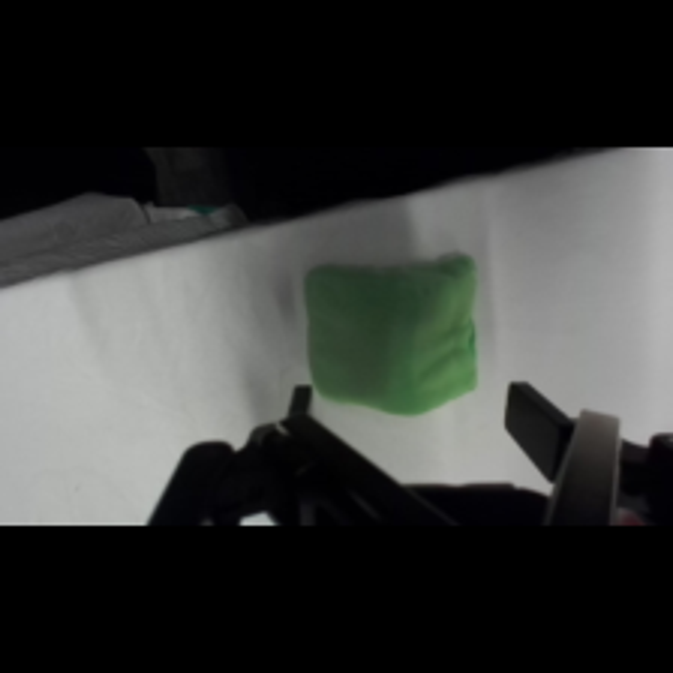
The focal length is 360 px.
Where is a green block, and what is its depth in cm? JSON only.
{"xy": [401, 341], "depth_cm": 18.6}
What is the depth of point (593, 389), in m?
0.230
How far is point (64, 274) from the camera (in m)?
0.208
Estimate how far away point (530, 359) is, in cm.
22.5
